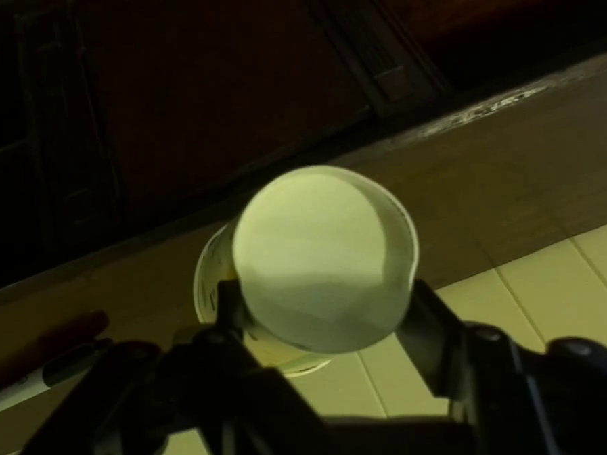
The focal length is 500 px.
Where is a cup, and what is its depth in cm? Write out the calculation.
Location: (316, 247)
Edge pixels: (236, 217), (398, 325)
Span in pixels = sqrt((398 - 236)^2 + (325 - 217)^2) = 195 px
Physical span: about 6.0 cm
Distance from the camera = focal length * physical span / span in pixels = 500 * 6.0 / 195 = 15.4 cm
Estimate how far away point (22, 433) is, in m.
0.449
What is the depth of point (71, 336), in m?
0.321
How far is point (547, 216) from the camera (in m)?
0.421
